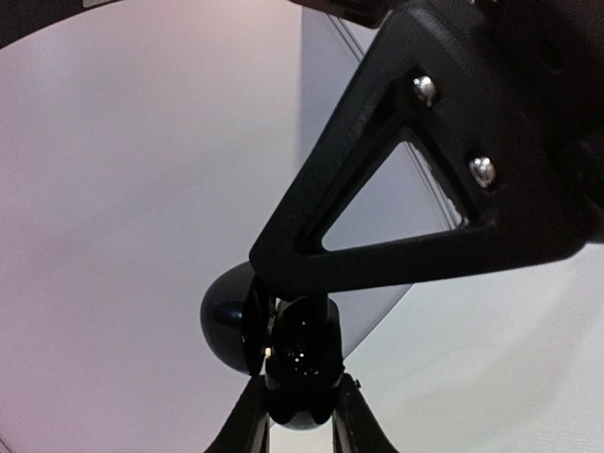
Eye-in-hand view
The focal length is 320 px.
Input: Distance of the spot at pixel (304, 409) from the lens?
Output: 0.075 metres
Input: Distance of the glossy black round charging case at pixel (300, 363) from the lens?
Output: 0.077 metres
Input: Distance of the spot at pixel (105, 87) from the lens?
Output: 0.503 metres
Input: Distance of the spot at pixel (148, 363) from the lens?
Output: 0.474 metres
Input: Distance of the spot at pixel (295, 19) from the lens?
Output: 0.774 metres
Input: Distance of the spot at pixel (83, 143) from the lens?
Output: 0.474 metres
